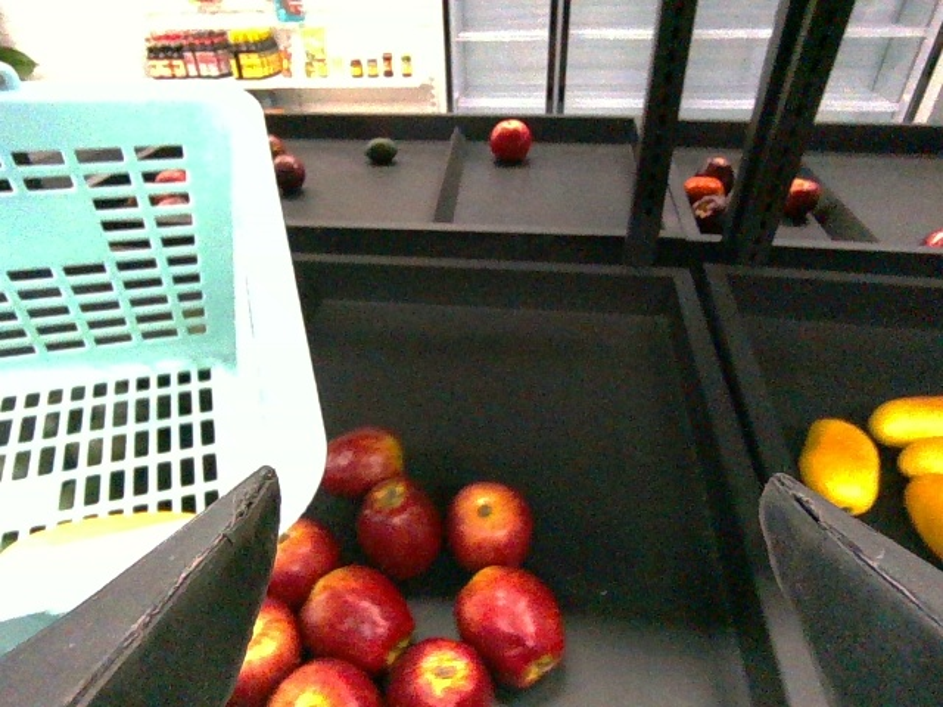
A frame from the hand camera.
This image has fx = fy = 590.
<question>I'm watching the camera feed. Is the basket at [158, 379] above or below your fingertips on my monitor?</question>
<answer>above</answer>
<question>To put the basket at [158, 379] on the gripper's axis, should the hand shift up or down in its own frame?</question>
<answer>down</answer>
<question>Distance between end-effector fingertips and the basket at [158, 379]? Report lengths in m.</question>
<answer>0.388</answer>
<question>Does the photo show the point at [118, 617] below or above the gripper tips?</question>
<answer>below</answer>
